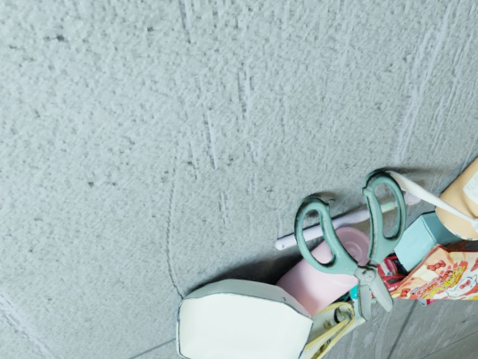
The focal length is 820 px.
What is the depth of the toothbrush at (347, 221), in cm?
96.6
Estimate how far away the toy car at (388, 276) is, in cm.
119.4
